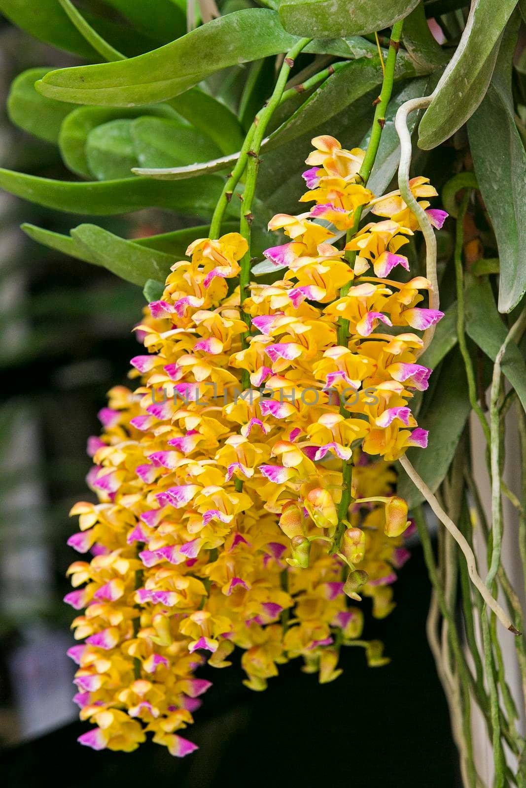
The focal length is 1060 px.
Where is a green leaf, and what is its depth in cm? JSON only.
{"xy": [177, 63], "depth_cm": 40.2}
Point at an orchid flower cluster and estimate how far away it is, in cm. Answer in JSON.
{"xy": [251, 467], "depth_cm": 38.0}
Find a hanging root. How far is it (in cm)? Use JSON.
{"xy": [460, 543], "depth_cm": 38.6}
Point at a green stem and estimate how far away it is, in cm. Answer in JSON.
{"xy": [370, 156], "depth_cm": 37.5}
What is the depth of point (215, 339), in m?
0.39
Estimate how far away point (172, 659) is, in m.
0.45
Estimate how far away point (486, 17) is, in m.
0.37
